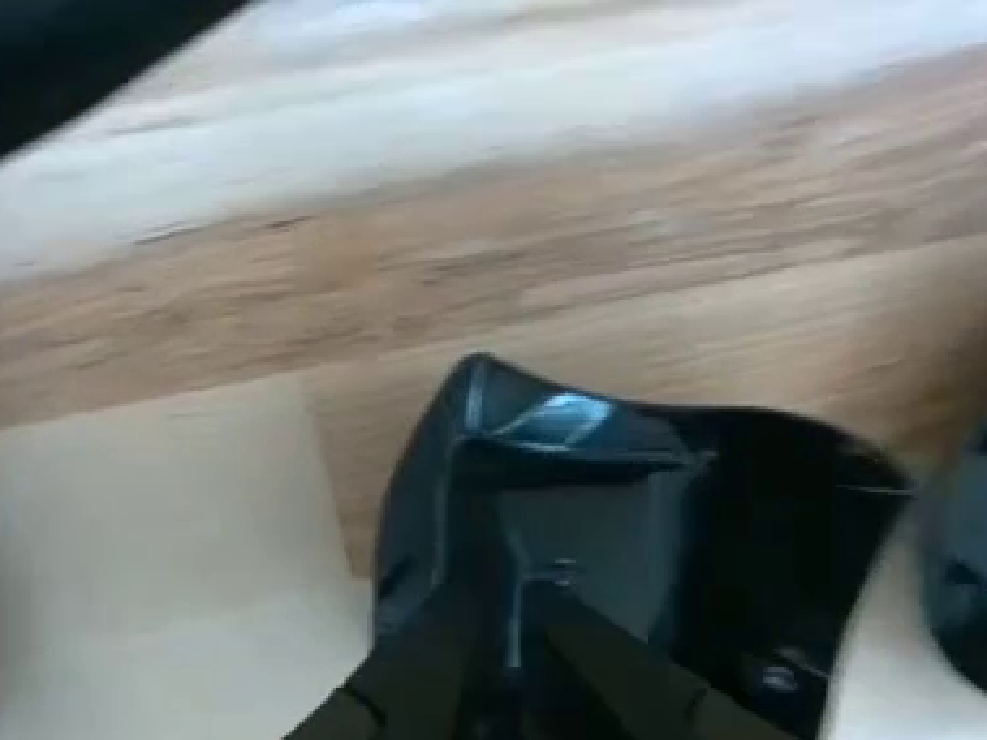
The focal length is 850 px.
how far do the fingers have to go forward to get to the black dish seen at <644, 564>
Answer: Around 2.7 centimetres to go.
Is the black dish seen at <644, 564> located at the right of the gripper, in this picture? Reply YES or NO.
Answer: YES
